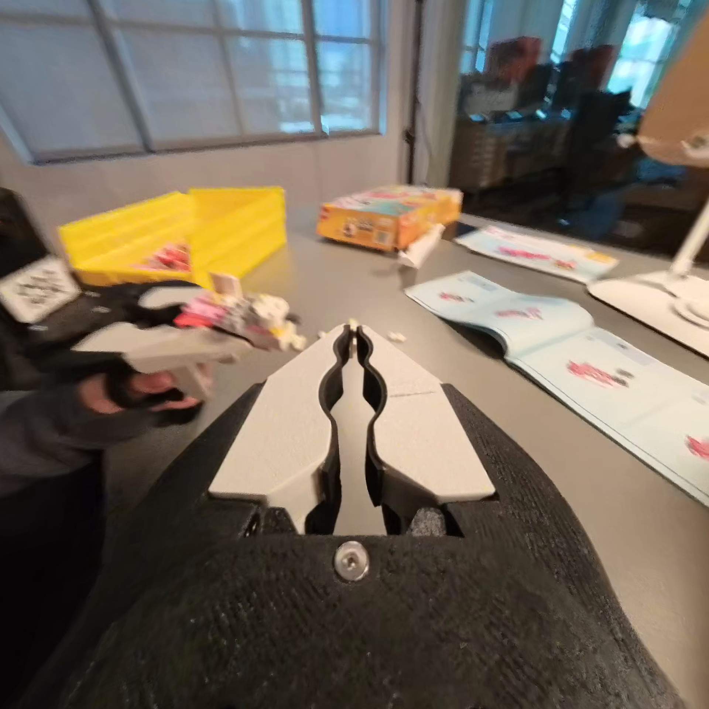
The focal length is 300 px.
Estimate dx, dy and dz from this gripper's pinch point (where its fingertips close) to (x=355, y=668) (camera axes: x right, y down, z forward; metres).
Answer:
(0.000, 0.055, -0.114)

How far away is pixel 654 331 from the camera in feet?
1.082

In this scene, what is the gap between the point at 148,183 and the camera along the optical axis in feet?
7.664

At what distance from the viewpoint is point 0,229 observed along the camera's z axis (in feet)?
0.552

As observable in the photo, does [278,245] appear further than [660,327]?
Yes

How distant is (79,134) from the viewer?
2.058 meters

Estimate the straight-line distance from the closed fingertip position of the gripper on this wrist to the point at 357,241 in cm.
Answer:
46.5

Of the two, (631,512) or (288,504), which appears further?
(631,512)

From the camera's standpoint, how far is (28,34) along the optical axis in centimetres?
177.1

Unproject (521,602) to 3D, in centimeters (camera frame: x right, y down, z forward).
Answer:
(2.5, 3.8, 4.5)

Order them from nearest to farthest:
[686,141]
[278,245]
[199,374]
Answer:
[199,374] → [686,141] → [278,245]

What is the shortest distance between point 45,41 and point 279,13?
1.607 metres

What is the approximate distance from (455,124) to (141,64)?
2.890 meters

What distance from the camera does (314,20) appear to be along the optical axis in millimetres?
2491

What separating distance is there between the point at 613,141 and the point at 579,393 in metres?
4.547

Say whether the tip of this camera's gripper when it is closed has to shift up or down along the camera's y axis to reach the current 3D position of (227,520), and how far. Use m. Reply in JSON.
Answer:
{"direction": "down", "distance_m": 0.047}

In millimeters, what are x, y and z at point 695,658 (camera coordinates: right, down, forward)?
(156, 140, 136)

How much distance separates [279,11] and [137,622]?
3631mm

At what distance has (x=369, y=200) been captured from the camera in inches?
24.07

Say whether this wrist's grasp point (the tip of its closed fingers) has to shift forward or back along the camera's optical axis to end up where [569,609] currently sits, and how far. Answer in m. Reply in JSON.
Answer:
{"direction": "back", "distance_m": 0.108}

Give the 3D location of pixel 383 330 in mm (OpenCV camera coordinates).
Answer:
(35, -29, 357)

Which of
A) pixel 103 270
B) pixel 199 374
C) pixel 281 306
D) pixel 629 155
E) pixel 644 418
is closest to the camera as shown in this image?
pixel 281 306

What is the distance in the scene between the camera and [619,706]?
0.120 feet

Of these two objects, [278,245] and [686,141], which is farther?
[278,245]

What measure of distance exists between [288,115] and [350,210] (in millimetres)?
2919

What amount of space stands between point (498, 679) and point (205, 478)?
0.203ft

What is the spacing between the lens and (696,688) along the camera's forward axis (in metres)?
0.130
